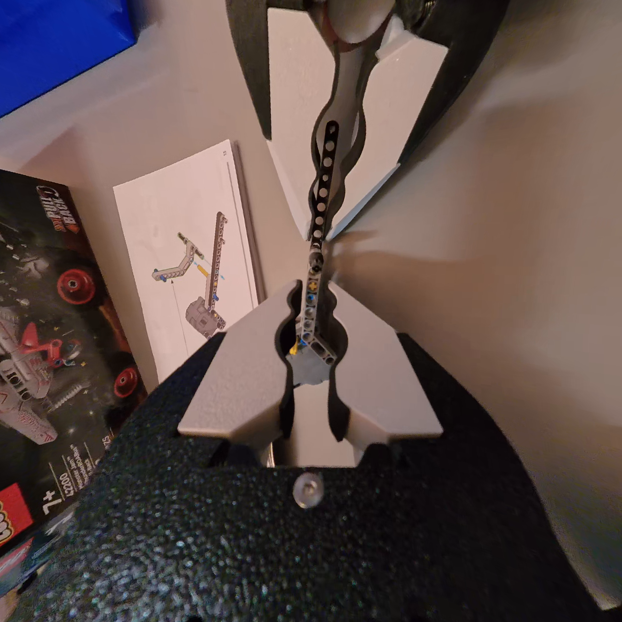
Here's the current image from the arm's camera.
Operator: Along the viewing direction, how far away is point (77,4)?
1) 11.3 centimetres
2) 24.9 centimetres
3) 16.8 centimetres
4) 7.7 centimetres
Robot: 3)
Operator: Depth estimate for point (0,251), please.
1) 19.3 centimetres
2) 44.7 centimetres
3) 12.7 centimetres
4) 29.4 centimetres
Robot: 1)
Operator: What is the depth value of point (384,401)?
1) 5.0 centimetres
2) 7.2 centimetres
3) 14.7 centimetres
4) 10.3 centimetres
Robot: 2)
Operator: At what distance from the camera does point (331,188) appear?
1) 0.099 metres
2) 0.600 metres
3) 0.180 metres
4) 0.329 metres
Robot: 3)
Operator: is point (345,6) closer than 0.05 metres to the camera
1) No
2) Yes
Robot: 1)
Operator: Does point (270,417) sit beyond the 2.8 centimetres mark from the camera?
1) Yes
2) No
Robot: 1)
